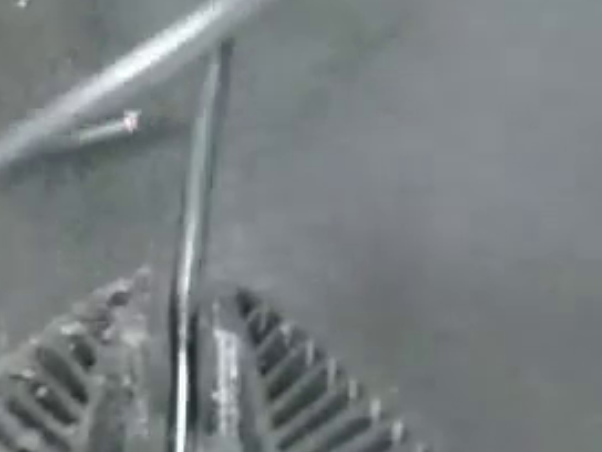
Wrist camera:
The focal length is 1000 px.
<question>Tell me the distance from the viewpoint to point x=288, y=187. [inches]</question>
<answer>Approximately 7.6 inches</answer>
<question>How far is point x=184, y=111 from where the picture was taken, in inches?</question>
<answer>Approximately 7.3 inches</answer>
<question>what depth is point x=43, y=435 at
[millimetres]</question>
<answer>Approximately 102 millimetres</answer>
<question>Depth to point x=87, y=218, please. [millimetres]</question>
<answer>Approximately 187 millimetres</answer>
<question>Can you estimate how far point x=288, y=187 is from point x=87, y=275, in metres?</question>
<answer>Approximately 0.042 metres</answer>
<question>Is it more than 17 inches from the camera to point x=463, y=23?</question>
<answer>No</answer>
